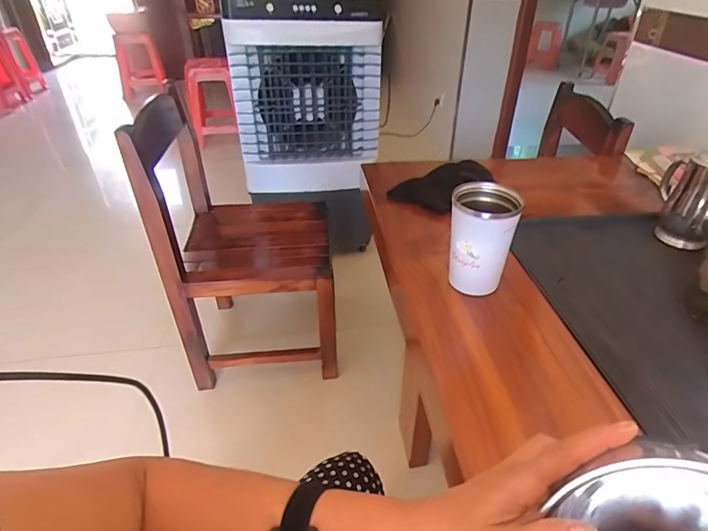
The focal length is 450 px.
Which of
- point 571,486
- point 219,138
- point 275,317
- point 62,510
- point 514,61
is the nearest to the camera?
point 571,486

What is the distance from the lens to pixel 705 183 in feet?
2.043

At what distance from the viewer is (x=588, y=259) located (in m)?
0.668

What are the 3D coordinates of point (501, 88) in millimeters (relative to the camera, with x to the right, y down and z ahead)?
(781, -932, 2313)

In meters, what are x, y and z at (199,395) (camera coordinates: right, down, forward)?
(-0.413, 0.349, 1.232)

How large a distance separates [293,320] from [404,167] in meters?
0.719

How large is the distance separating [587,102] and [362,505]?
1.309 metres

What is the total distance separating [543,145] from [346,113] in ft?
2.135

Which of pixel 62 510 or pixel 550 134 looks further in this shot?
pixel 550 134

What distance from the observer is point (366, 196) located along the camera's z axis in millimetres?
1554

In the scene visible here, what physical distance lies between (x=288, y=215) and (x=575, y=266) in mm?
853

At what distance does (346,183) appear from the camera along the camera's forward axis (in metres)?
1.490

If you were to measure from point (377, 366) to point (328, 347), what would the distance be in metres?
0.169

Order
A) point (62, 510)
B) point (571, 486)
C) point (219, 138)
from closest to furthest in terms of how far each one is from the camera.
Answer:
point (571, 486) < point (62, 510) < point (219, 138)

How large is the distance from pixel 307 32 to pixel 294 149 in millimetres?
376

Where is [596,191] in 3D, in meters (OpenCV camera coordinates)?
(0.464, -0.142, 0.826)

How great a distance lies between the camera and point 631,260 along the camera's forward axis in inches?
26.36

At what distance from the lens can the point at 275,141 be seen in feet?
5.009

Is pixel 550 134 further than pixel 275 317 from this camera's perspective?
No

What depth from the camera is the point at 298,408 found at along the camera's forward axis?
50.29 inches

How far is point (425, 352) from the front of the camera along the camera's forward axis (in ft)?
1.803

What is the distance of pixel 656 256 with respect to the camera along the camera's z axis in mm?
675
